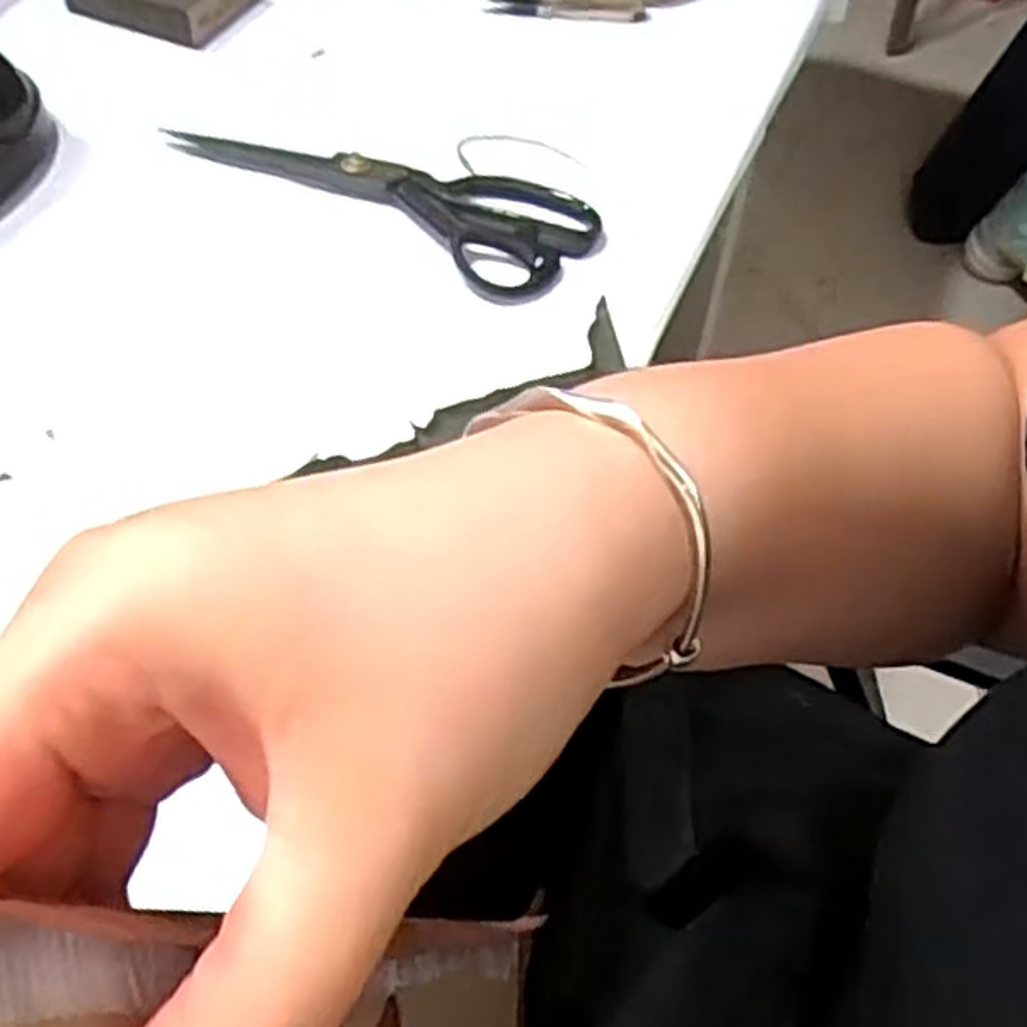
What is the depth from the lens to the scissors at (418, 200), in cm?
56.5
